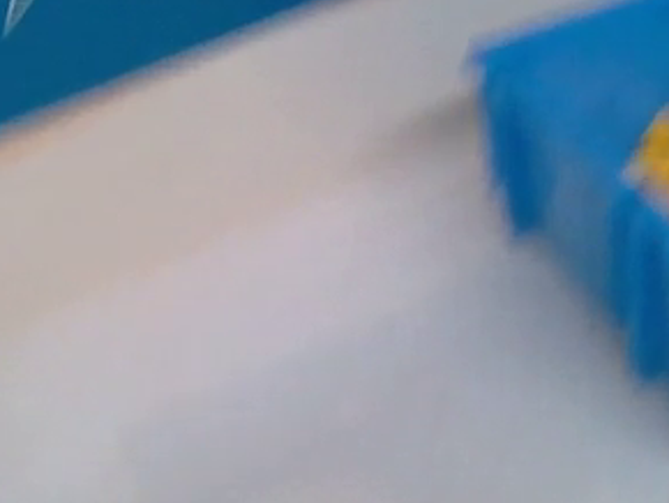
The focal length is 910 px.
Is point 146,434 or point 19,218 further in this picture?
point 19,218

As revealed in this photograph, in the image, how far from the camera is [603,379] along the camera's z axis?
0.45 m

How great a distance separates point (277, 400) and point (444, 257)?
14.0 centimetres

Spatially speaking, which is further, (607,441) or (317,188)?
(317,188)

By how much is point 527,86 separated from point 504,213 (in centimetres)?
9.3

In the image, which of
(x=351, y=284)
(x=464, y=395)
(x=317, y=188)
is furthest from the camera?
(x=317, y=188)

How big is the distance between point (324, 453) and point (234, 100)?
0.24 meters

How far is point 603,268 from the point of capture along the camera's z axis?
0.44 metres

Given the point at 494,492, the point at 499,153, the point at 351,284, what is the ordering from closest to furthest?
the point at 494,492, the point at 499,153, the point at 351,284

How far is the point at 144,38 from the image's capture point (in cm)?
54.1

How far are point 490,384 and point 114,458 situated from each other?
7.97 inches

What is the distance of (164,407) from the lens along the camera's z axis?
0.50m

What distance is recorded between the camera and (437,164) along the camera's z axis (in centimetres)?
63.5

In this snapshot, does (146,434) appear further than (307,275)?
No

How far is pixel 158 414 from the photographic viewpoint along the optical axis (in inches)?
19.53

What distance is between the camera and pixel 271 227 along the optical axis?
0.62 m

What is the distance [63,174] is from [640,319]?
1.142ft

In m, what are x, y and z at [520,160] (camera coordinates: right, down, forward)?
(0.101, -0.049, 0.505)

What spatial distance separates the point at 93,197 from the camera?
1.889 ft

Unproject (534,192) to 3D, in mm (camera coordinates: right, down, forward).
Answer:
(111, -32, 516)

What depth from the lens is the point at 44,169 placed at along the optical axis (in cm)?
55.3

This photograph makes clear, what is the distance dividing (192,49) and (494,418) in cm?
28.6

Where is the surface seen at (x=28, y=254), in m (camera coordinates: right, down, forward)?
(-0.197, 0.002, 0.575)
